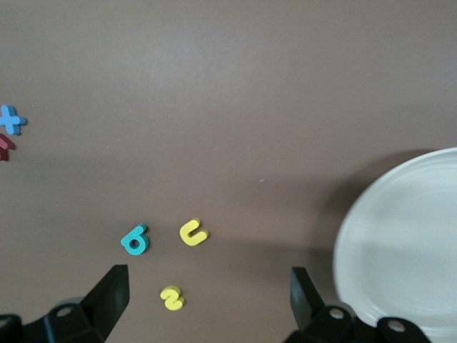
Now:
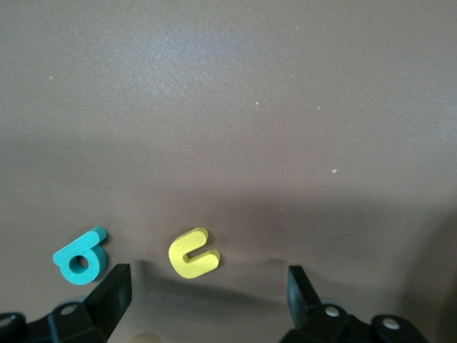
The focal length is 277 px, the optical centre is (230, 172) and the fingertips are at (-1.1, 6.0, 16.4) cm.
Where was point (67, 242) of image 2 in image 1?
[127, 232]
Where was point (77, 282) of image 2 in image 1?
[134, 254]
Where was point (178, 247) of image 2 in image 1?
[184, 229]
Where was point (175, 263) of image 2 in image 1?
[183, 238]
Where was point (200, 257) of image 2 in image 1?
[196, 234]
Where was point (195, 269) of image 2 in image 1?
[194, 241]
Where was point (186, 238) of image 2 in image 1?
[187, 224]
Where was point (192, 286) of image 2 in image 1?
[195, 249]
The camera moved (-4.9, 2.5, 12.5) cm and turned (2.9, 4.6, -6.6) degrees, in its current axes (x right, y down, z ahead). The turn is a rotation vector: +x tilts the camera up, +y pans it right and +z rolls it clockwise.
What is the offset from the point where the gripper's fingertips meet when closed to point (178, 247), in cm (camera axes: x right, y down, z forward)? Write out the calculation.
Match in image 1: (184, 229)
Lens distortion: small
Without the rotation = (184, 229) rotated by (-2.9, -4.6, 6.6) degrees = (153, 238)
Shift in x = 153 − 178 = -25 px
Pixels from centre = 153 − 230 = -77 px
Depth = (focal length × move right − pixels from centre × move ahead) ÷ shift = (277 × (-4.9) − (-77) × 12.5) ÷ (-25) = (-1357.3 − (-962.5)) ÷ (-25) = -394.8 ÷ (-25) = 15.8 cm
Right of the camera = (x − centre x) × depth ÷ focal length = (178 − 230) × 15.8 ÷ 277 = -3.0 cm
Down from the camera = (y − centre y) × depth ÷ focal length = (247 − 172) × 15.8 ÷ 277 = 4.3 cm
From the fingertips = (right, down, depth) − fingertips = (-3.0, 4.3, 15.8) − (-1.1, 6.0, 16.4) = (-1.9, -1.7, -0.6) cm
Would closing now pinch that exact spot? maybe
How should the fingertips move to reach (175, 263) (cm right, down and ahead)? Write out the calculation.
Match in image 1: (183, 238)
Lens distortion: small, but there's too little parallax to triangulate reliably
Estimated depth ≈ 15.0 cm
Right of the camera = (x − centre x) × depth ÷ focal length = (175 − 230) × 15.0 ÷ 277 = -3.0 cm
Down from the camera = (y − centre y) × depth ÷ focal length = (263 − 172) × 15.0 ÷ 277 = 4.9 cm
From the fingertips = (right, down, depth) − fingertips = (-3.0, 4.9, 15.0) − (-1.1, 6.0, 16.4) = (-1.9, -1.1, -1.4) cm
Would closing now pinch that exact spot? maybe
